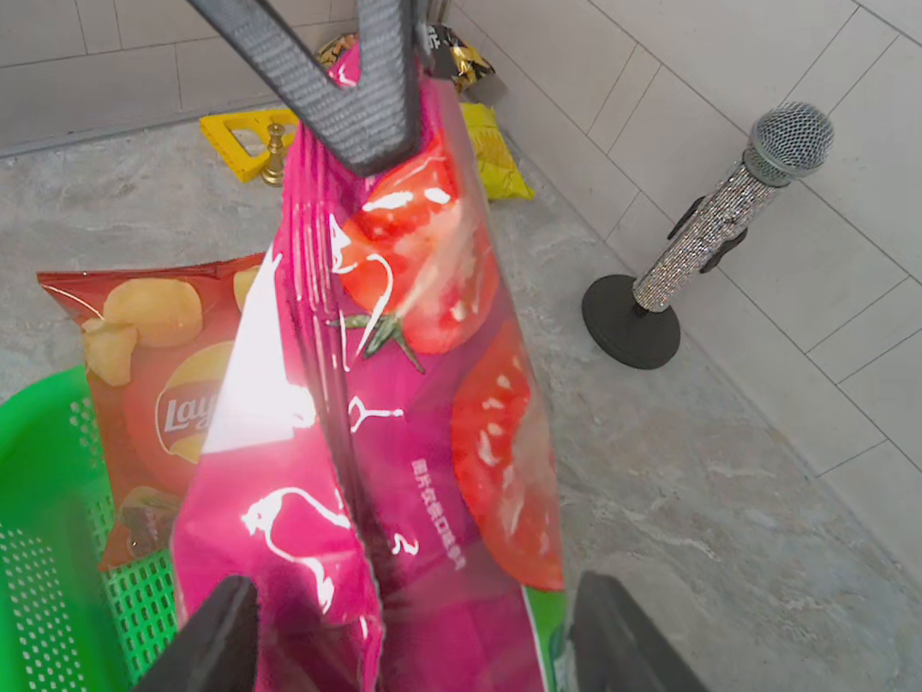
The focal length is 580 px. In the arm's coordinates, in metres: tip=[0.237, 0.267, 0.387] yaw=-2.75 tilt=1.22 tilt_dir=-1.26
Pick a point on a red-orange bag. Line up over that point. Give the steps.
Red-orange bag: at (158, 320)
Where the gripper would land: (402, 622)
Gap right in the image: about -0.112 m
Gap up in the image: about 0.175 m
Image right, in the arm's axes = (cos(yaw), sin(yaw)) = (cos(-2.75), sin(-2.75)) = (-0.924, -0.382)
Image up, in the arm's axes = (-sin(yaw), cos(yaw)) = (0.382, -0.924)
Move = gap right * image right + gap up * image up = -0.112 * (-0.924, -0.382) + 0.175 * (0.382, -0.924) = (0.170, -0.119) m
Target = tip + move = (0.237, 0.267) + (0.170, -0.119) = (0.407, 0.148) m
Length of the move = sqrt(0.170^2 + (-0.119)^2) = 0.208 m
Already lined up (within 0.02 m)? 0.208 >= 0.02, so no
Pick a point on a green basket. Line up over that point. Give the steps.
Green basket: at (72, 628)
Where the gripper would land: (402, 622)
Gap right in the image: about -0.148 m
Gap up in the image: about 0.063 m
Image right, in the arm's axes = (cos(yaw), sin(yaw)) = (cos(-2.75), sin(-2.75)) = (-0.924, -0.382)
Image up, in the arm's axes = (-sin(yaw), cos(yaw)) = (0.382, -0.924)
Move = gap right * image right + gap up * image up = -0.148 * (-0.924, -0.382) + 0.063 * (0.382, -0.924) = (0.161, -0.002) m
Target = tip + move = (0.237, 0.267) + (0.161, -0.002) = (0.398, 0.265) m
Length of the move = sqrt(0.161^2 + (-0.002)^2) = 0.161 m
Already lined up (within 0.02 m)? 0.161 >= 0.02, so no
